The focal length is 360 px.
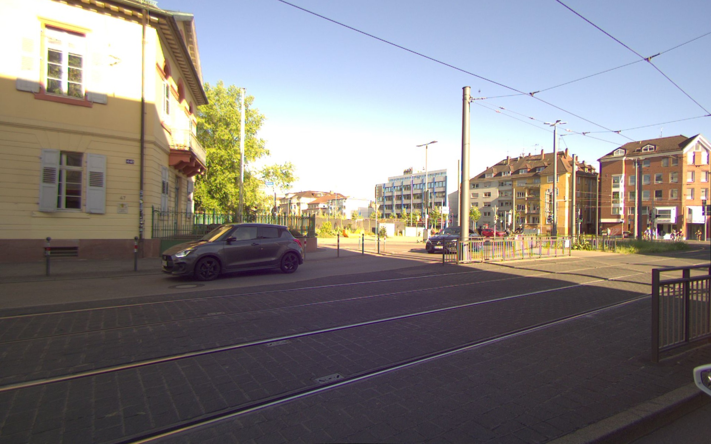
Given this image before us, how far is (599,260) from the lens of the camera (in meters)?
14.9

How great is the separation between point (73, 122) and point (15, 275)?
19.1 ft

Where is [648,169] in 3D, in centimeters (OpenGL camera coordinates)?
(6011, 1105, -7544)

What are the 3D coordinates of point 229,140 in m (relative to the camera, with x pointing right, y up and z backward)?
(-18.04, 11.43, -51.20)

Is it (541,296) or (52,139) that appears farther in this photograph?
(52,139)

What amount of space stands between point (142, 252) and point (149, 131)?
445 centimetres

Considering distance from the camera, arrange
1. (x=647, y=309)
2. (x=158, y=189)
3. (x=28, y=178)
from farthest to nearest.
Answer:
(x=158, y=189), (x=28, y=178), (x=647, y=309)

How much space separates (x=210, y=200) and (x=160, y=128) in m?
40.4

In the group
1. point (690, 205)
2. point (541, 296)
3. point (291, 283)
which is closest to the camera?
point (541, 296)

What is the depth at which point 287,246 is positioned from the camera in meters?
11.0

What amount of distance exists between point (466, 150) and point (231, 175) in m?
47.8

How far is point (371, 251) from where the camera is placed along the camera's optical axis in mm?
18406

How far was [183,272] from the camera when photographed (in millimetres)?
10261

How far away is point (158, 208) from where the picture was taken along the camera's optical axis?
561 inches

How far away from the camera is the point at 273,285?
7959mm

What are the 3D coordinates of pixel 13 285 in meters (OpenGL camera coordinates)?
(-7.65, -1.30, -8.08)

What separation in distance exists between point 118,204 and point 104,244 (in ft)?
4.87

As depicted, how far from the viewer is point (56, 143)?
12.4 metres

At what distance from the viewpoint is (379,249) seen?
19.5m

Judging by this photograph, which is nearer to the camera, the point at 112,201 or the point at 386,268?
the point at 386,268

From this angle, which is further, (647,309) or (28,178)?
(28,178)

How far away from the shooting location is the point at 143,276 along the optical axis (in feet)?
31.3

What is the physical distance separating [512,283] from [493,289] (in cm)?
112
